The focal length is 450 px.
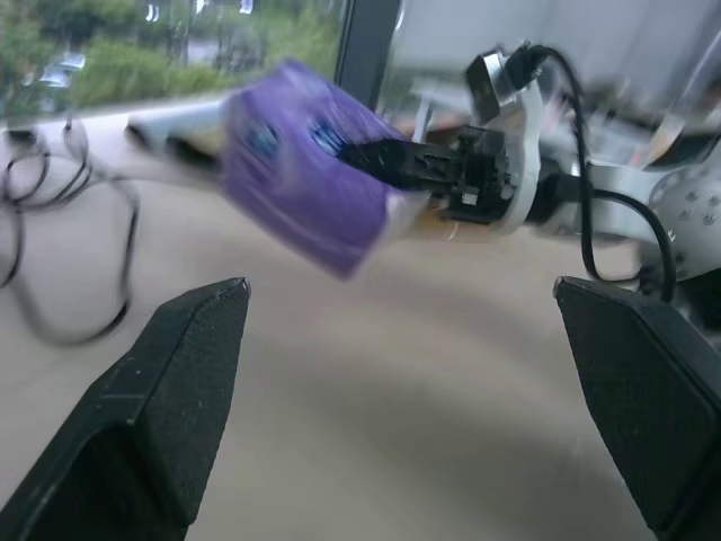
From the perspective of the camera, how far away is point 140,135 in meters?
0.527

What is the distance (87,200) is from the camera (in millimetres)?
417

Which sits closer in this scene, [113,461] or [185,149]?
[113,461]

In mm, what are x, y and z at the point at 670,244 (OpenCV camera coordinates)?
(191, -18, 269)

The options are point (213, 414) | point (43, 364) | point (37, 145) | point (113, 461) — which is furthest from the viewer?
point (37, 145)

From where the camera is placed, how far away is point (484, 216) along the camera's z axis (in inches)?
11.20

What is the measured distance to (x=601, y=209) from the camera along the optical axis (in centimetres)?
27.0

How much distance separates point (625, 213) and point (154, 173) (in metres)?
0.463

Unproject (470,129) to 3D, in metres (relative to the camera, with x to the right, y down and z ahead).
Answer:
(0.069, -0.090, 0.278)

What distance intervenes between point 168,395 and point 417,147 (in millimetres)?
240

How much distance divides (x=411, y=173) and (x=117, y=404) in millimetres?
239

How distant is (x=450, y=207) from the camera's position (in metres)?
0.287

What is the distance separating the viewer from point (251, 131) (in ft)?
0.898

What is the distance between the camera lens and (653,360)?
6.7cm

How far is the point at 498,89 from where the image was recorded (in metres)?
0.264

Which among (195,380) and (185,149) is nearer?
(195,380)

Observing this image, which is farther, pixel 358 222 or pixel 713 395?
pixel 358 222

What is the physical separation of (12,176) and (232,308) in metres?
0.456

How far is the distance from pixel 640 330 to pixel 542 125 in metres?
0.229

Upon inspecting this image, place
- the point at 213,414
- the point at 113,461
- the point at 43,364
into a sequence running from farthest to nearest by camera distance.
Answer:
the point at 43,364 → the point at 213,414 → the point at 113,461

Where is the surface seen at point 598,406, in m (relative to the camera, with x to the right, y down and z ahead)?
(0.046, 0.026, 0.084)

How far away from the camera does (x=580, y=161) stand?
0.836 feet
